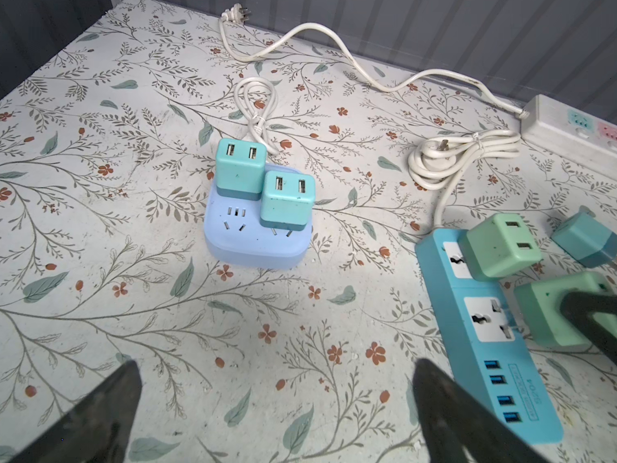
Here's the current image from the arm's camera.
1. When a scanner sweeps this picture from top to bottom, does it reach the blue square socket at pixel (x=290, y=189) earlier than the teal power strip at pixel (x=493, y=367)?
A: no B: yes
B: yes
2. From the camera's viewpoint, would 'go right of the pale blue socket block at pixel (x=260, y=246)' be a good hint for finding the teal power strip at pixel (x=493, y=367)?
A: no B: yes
B: yes
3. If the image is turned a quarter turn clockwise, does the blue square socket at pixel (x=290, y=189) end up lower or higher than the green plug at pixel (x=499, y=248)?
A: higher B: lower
A: higher
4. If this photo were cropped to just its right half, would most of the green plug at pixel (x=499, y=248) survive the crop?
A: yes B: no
A: yes
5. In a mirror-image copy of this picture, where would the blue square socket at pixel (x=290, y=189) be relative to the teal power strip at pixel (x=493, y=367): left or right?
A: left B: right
B: right
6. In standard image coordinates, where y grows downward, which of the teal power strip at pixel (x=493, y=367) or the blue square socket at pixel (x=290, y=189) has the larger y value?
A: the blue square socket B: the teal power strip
B: the teal power strip
